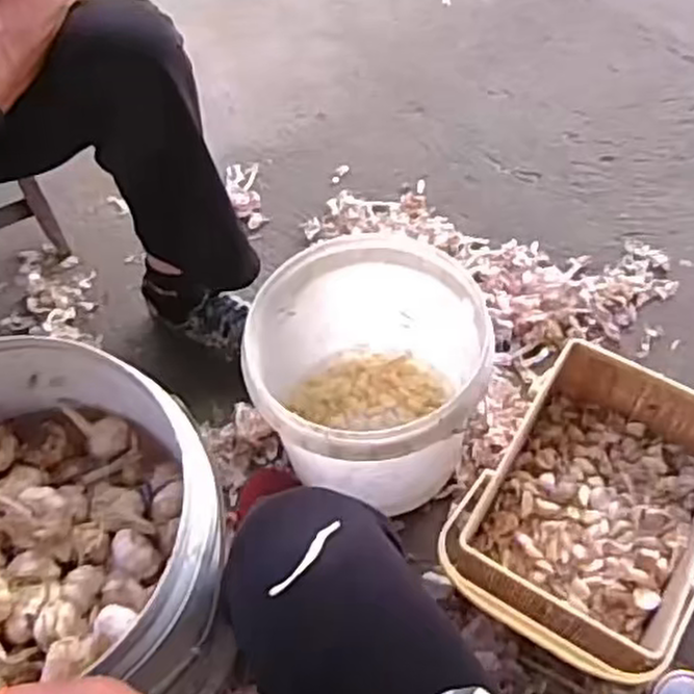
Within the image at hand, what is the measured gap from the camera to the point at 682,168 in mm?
1225

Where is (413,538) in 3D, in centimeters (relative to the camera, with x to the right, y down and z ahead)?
(8.0, 22.9, 92.3)

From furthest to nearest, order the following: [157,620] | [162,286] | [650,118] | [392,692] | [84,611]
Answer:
[650,118] > [162,286] > [84,611] > [157,620] > [392,692]

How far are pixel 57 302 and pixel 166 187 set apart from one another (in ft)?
1.224

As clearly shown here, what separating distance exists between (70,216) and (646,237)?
2.838 ft

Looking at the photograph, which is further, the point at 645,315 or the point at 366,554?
the point at 645,315

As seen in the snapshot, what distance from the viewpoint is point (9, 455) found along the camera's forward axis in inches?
27.28

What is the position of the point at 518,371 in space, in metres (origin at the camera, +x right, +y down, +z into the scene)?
(0.229, 0.034, 1.036)

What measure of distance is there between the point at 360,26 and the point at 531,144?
40.3cm

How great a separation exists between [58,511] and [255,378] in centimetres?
22.6

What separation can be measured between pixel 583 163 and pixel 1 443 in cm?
94.5

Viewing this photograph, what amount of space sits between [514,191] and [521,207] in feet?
0.108

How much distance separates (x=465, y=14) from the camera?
1.427 meters

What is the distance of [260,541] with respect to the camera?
1.429 ft

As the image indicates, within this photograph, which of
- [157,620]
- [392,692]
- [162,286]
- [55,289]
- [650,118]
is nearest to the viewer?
[392,692]

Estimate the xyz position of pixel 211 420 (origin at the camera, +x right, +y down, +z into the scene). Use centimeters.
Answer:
(-17.5, 9.6, 101.4)

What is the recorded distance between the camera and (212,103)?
134.0cm

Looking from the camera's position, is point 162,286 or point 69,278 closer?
point 162,286

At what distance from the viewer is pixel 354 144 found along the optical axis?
50.31 inches

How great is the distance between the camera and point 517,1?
56.96 inches

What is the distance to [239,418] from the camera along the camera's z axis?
978 mm

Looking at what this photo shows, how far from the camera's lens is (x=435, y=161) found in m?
1.246
